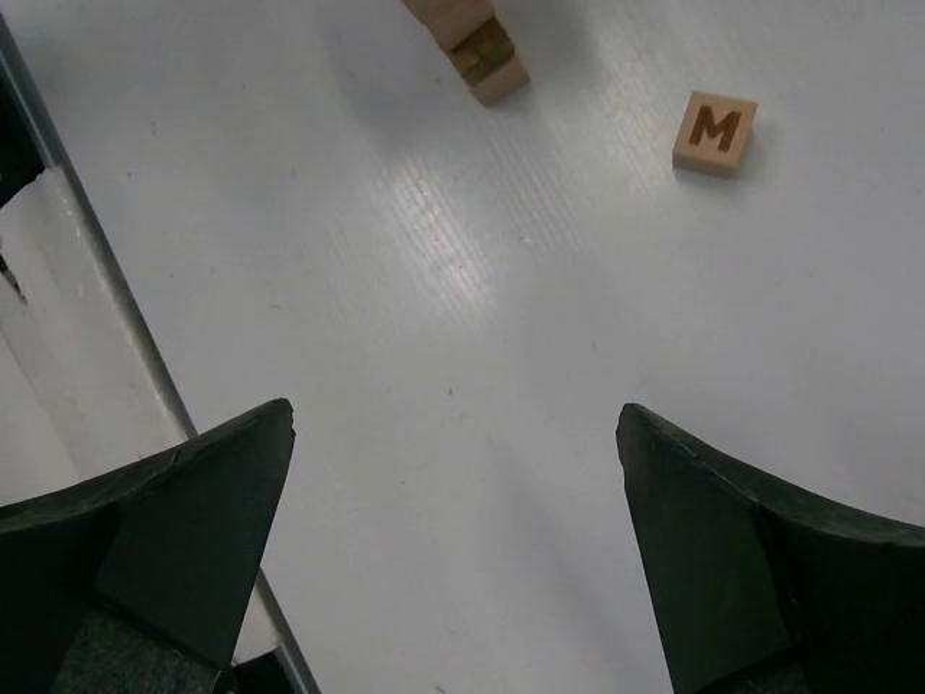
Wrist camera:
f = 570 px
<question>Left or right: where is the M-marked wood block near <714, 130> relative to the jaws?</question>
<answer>I'd say right.</answer>
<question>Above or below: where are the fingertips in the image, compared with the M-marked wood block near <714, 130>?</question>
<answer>The fingertips appear below the M-marked wood block near <714, 130> in the image.</answer>
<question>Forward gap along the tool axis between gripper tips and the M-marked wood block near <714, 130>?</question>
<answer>Approx. 16.1 cm.</answer>
